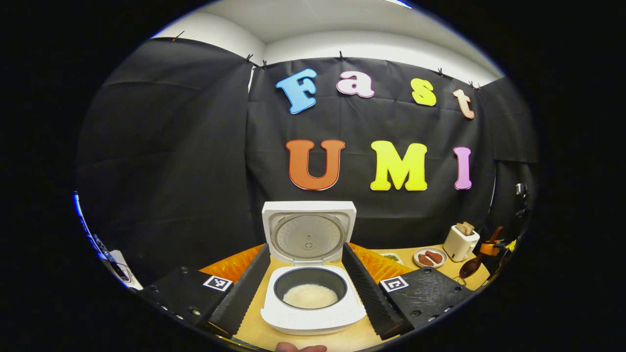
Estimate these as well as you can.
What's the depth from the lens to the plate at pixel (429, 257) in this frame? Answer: Roughly 46.2 centimeters
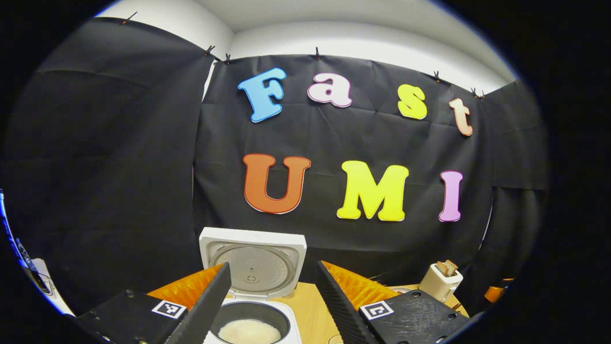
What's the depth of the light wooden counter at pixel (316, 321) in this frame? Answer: Roughly 39.5 centimeters
